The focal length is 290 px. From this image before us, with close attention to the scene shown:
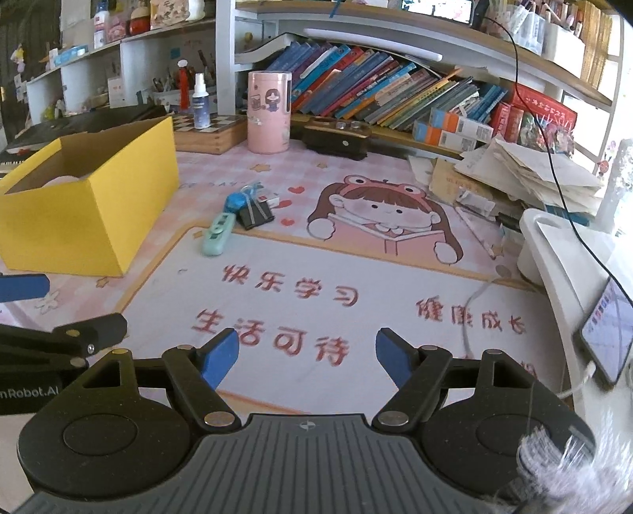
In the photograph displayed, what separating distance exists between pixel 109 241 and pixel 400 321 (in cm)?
29.0

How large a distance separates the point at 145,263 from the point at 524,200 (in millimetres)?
589

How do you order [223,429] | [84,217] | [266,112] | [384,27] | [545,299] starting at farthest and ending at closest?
1. [384,27]
2. [266,112]
3. [545,299]
4. [84,217]
5. [223,429]

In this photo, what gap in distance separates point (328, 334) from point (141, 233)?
0.806 feet

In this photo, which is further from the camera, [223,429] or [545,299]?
[545,299]

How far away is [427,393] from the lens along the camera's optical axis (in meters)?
0.063

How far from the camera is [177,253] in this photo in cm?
30.9

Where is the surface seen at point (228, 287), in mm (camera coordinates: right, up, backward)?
(-75, -24, -279)

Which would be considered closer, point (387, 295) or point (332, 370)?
point (332, 370)

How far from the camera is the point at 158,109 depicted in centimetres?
66.7

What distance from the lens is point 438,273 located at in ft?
1.029

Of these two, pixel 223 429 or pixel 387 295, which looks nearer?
pixel 223 429

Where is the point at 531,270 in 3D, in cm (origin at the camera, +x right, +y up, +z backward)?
(29.0, -1.0, -29.9)

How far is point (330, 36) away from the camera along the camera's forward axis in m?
0.500

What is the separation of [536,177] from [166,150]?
0.567 m

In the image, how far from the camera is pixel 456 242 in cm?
36.2

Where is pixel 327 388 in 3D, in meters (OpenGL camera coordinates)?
(0.016, -0.094, -0.207)

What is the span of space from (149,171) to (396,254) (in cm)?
31.8

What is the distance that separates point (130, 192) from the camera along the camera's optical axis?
0.278 m

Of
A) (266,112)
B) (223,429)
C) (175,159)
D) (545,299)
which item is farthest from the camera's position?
(266,112)

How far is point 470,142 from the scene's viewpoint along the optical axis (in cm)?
54.5

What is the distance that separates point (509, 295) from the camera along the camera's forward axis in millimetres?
290

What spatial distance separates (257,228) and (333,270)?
110mm
